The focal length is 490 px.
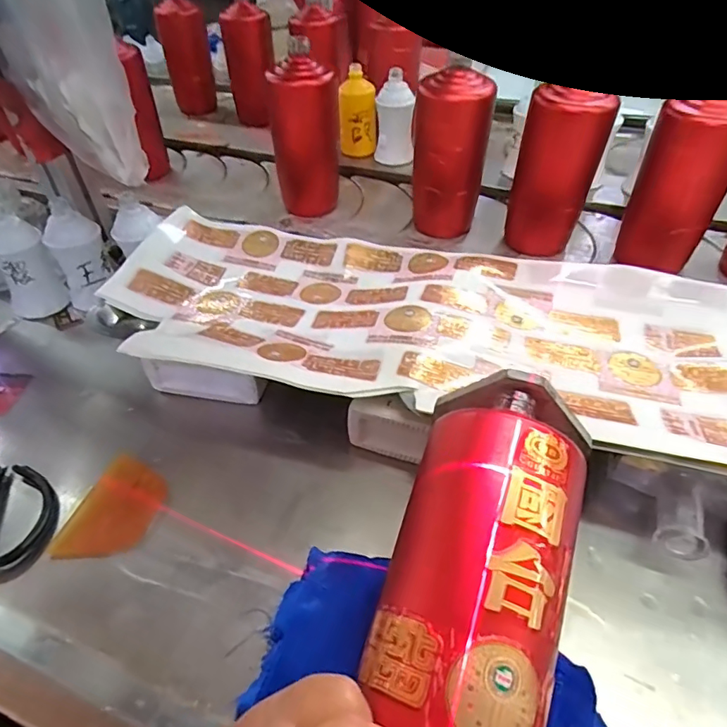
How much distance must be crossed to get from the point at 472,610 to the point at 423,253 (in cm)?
38.3

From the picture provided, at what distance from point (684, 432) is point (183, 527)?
364 mm

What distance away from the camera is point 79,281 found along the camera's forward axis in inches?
20.45

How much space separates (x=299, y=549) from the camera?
0.346 meters

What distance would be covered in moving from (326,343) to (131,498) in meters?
0.193

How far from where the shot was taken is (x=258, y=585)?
32.4 centimetres

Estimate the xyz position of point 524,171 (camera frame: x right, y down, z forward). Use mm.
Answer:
(174, -207, 533)

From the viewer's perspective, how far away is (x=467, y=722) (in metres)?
0.183

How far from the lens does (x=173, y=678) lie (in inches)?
11.41

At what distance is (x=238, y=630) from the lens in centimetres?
30.6

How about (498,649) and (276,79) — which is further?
(276,79)

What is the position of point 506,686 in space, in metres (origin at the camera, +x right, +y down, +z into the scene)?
(0.055, 0.124, 0.190)

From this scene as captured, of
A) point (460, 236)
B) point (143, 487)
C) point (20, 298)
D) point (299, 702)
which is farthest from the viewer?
point (460, 236)

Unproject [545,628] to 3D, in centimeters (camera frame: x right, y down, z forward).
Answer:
(7.7, 11.2, 20.8)

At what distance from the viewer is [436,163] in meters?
0.546

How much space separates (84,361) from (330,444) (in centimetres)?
28.4

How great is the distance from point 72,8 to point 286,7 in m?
0.734

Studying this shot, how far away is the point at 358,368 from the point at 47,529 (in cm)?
25.4

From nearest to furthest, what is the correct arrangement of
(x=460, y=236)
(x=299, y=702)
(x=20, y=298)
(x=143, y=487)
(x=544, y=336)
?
(x=299, y=702), (x=143, y=487), (x=544, y=336), (x=20, y=298), (x=460, y=236)

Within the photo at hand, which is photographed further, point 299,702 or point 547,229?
point 547,229

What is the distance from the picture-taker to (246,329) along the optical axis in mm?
441

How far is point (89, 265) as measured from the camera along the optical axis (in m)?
0.520

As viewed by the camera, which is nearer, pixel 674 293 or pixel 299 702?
pixel 299 702
